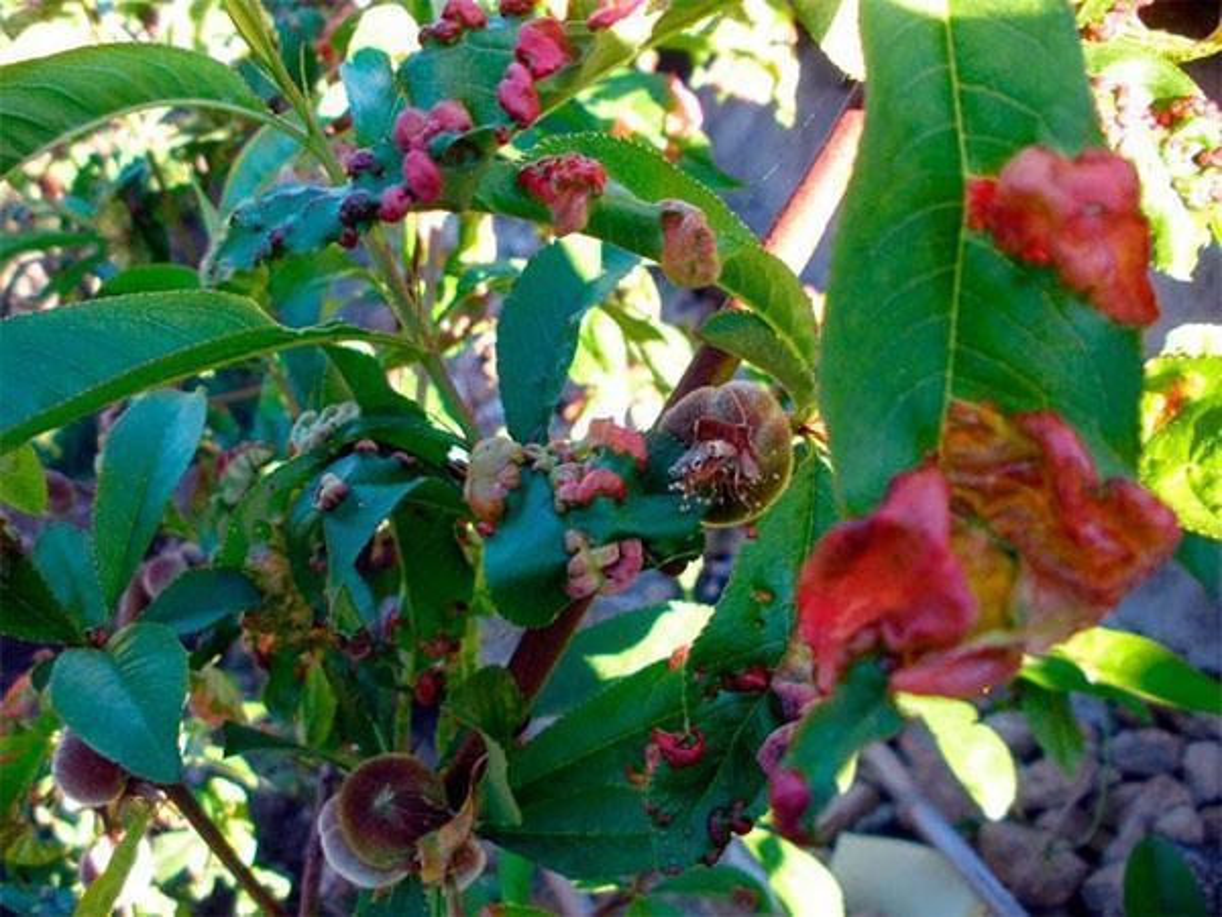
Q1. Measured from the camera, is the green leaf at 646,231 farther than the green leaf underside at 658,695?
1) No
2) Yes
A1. 1

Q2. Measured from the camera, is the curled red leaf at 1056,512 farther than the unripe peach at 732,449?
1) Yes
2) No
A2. 2

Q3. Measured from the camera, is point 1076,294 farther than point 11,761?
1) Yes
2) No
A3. 2

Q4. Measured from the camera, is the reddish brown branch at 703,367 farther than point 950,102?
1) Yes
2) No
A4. 1

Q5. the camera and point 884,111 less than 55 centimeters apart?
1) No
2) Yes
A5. 2

